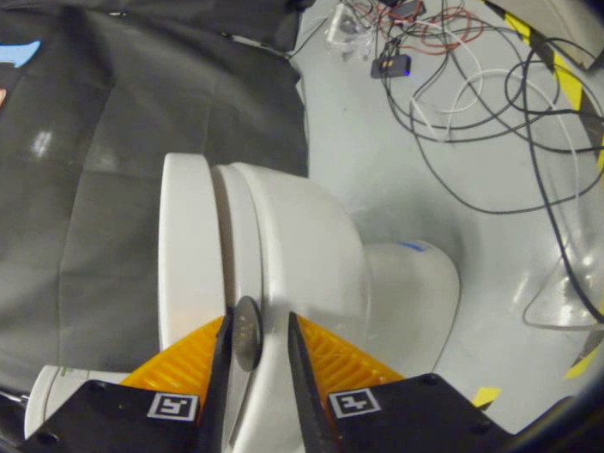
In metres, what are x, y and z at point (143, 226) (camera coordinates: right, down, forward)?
(-0.400, 0.003, 0.636)

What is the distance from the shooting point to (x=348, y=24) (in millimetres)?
558

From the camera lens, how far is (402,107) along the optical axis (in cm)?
49.6

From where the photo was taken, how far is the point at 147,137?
26.31 inches

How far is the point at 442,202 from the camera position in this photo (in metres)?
0.424

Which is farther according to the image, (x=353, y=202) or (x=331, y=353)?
(x=353, y=202)

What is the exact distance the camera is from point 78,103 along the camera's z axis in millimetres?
550

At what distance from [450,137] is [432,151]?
0.155 ft

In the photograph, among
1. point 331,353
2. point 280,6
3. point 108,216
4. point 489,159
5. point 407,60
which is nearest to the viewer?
point 331,353

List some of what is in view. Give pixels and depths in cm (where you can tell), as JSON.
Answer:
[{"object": "small black box", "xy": [390, 66], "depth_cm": 49.3}, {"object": "grey floor", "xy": [376, 157], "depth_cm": 57.9}, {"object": "seat", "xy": [237, 234]}, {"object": "white toilet", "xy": [307, 251]}]

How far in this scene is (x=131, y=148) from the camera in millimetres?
641

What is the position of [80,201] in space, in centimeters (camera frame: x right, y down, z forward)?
(-55.7, -6.7, 54.9)

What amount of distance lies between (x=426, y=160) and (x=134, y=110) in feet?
2.571

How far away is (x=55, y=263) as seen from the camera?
1.610 feet

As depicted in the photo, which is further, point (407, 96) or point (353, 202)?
point (353, 202)

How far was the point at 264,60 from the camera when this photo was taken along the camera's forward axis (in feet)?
2.993

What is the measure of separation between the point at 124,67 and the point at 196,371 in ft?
3.305

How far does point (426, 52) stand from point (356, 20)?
29.3 cm
